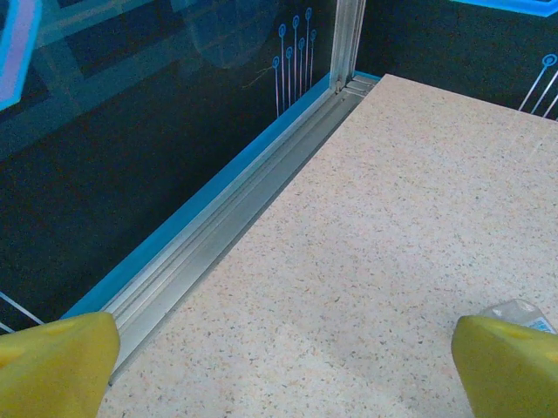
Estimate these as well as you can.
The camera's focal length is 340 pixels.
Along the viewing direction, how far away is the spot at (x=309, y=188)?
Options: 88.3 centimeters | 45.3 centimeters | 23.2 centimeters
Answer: 45.3 centimeters
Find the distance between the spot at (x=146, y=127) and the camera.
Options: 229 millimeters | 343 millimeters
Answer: 343 millimeters
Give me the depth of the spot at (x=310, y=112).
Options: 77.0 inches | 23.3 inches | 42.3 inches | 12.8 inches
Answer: 23.3 inches
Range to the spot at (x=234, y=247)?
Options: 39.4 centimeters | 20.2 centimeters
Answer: 39.4 centimeters
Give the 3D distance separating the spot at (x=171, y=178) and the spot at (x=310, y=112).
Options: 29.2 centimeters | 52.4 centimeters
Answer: 29.2 centimeters
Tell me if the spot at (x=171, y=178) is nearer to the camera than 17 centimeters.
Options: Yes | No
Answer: No
